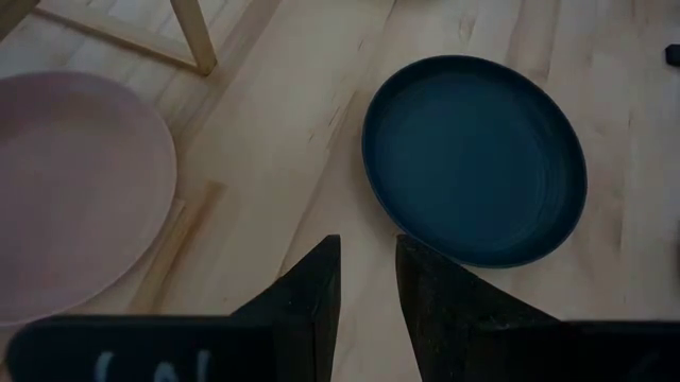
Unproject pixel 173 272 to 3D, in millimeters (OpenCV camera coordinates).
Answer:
(-128, 59, 261)

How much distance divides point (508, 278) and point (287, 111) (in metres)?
0.243

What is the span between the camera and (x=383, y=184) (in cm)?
29.0

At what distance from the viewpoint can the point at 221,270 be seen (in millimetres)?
265

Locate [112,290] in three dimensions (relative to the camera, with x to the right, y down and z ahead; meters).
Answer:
(-0.170, 0.071, 0.251)

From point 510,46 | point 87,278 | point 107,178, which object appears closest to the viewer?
point 87,278

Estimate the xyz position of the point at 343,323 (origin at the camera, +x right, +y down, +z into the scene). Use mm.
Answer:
(1, 98, 263)

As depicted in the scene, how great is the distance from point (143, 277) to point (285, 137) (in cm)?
15.9

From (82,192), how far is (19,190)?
4.5 cm

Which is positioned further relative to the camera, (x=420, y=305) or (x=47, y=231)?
(x=47, y=231)

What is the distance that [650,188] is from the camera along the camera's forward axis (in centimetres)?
33.7

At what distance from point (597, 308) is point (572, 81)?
23.8 cm

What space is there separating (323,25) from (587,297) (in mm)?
356

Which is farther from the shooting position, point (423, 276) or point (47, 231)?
point (47, 231)

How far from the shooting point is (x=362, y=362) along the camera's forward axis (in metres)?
0.255

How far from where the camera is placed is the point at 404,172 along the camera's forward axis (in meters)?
0.300

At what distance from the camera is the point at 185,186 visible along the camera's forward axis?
0.284 m

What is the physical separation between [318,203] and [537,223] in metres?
0.189

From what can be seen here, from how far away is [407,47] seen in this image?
0.360 metres

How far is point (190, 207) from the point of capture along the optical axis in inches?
10.96

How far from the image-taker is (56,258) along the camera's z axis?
9.96 inches

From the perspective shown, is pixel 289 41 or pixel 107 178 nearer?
pixel 107 178

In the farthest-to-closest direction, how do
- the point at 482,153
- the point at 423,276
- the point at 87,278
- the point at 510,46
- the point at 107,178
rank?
the point at 510,46 → the point at 482,153 → the point at 107,178 → the point at 87,278 → the point at 423,276
